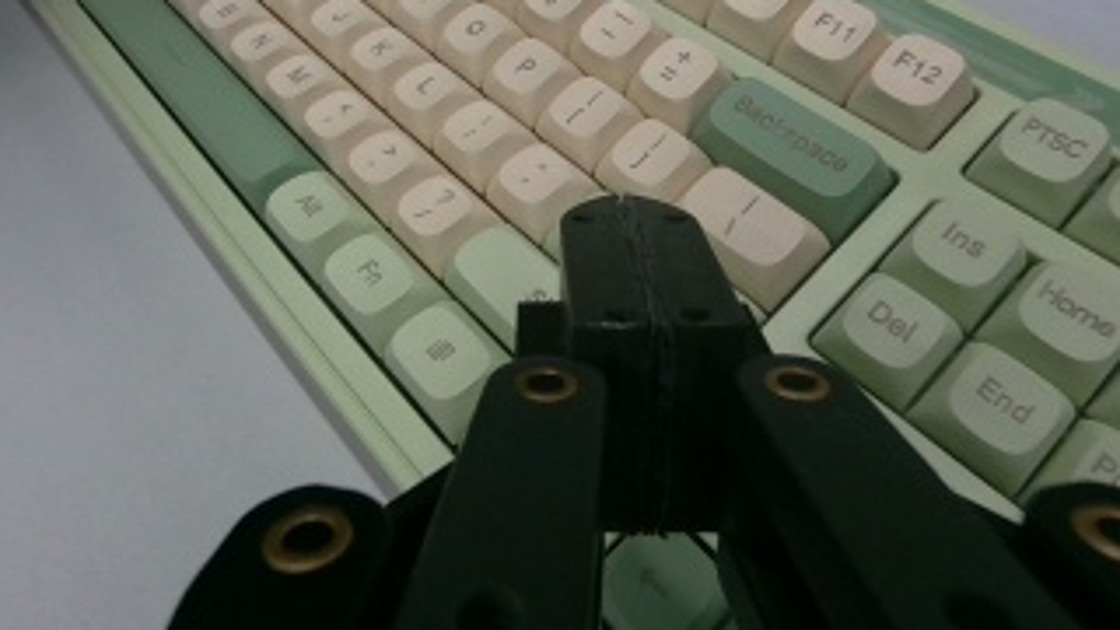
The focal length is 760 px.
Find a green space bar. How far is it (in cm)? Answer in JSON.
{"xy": [250, 145], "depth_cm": 17.4}
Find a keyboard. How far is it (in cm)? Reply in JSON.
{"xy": [411, 40], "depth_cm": 19.2}
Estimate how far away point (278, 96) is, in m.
0.18
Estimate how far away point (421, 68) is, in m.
0.18
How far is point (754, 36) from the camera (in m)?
0.17
